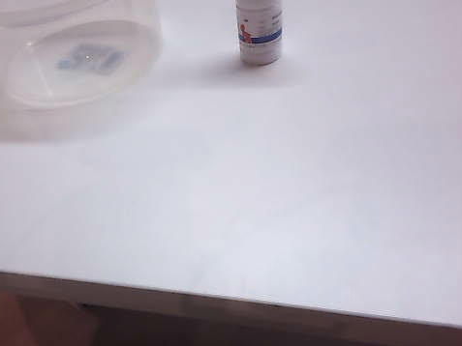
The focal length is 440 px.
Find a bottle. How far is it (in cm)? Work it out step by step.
Pixel: (258, 20)
Edges: (237, 21), (282, 19)
Apparent span = sqrt((282 - 237)**2 + (21 - 19)**2) = 45 px
Physical span ~ 3.2 cm
Distance from the camera = focal length * physical span / apparent span = 440 * 3.2 / 45 = 31.3 cm
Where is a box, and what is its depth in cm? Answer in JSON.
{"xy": [67, 39], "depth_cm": 30.9}
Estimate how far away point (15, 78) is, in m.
0.336
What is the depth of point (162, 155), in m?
0.287
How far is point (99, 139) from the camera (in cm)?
30.9
